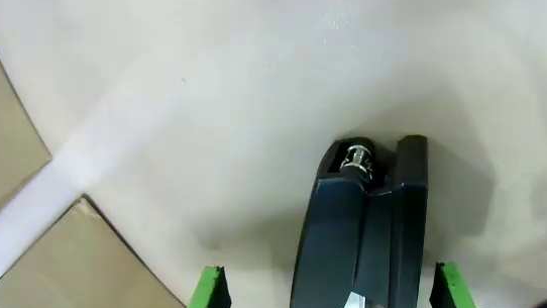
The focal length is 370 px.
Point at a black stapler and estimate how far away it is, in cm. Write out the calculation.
Position in the image: (363, 230)
Endpoints: (297, 252), (420, 268)
Apparent size = √((420 - 297)² + (268 - 252)²) = 124 px
Real size ≈ 3.9 cm
Distance = focal length · real size / apparent size = 370 · 3.9 / 124 = 11.6 cm
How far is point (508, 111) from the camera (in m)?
0.110
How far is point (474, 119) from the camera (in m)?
0.114
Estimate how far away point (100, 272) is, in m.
0.156
